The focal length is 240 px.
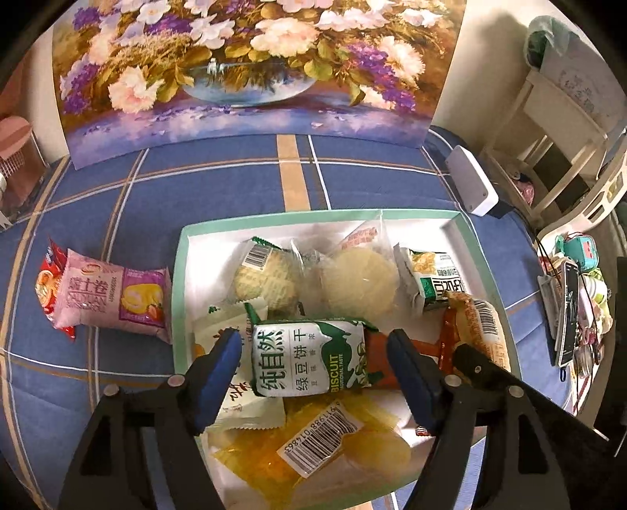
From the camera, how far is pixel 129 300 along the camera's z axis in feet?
0.43

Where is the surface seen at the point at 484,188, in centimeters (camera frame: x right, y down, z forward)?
(23.1, -10.8, 25.0)

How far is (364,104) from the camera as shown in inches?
10.50

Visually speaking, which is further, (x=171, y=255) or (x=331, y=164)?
(x=331, y=164)

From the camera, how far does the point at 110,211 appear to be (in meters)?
0.20

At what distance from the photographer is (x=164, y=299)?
0.16 metres

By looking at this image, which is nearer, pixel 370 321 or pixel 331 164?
pixel 370 321

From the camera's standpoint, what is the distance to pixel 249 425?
4.77 inches

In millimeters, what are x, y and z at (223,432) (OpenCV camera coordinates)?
(-60, 110, 126)

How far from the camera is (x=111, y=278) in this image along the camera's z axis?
0.13m

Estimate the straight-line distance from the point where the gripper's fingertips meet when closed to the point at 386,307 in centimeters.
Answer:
6.0

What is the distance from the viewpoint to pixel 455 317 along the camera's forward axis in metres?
0.16

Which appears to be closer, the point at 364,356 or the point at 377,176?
the point at 364,356

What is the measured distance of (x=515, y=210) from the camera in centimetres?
30.3

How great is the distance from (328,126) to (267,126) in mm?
83

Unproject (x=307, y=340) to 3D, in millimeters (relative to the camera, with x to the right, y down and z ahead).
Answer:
(-3, 36, 119)

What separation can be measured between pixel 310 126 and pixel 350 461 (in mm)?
370

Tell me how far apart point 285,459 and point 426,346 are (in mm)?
124

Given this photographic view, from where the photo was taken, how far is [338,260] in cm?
16.3

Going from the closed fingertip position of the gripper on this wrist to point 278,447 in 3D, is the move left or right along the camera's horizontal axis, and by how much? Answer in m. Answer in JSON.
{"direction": "left", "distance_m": 0.018}

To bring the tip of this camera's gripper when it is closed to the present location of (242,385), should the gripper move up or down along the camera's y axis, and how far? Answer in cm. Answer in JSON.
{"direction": "down", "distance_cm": 3.5}

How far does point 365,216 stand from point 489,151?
480 mm

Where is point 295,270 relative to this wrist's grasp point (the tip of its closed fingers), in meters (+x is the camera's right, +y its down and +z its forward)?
(-0.013, -0.034, 0.046)

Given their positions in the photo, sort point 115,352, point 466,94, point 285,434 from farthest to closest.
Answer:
point 466,94, point 115,352, point 285,434

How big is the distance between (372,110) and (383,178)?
0.352ft

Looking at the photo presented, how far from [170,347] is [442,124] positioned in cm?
59.7

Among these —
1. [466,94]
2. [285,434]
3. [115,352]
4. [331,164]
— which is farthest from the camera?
[466,94]
